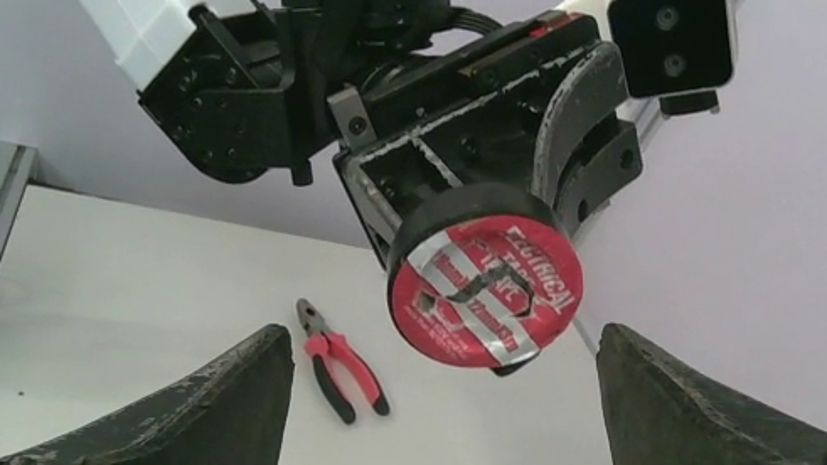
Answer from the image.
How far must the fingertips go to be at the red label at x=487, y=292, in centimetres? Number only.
1.6

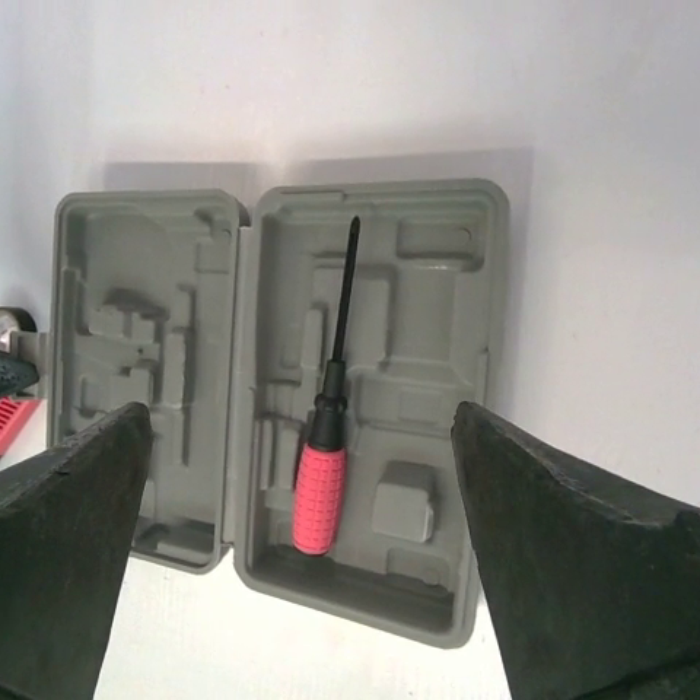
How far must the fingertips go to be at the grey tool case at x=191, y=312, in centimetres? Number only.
17.5

